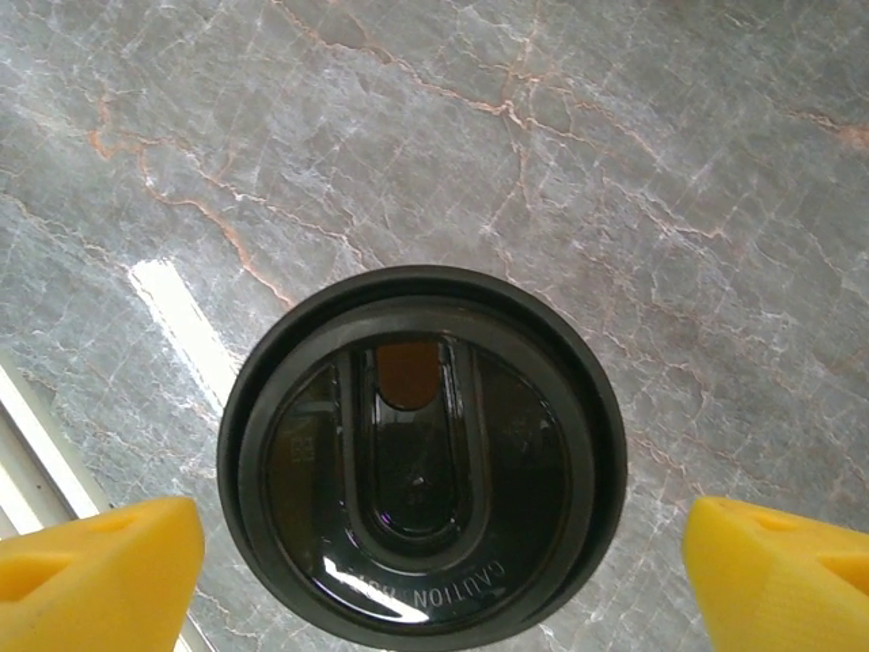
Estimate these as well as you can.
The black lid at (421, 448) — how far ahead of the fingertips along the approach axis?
25 mm
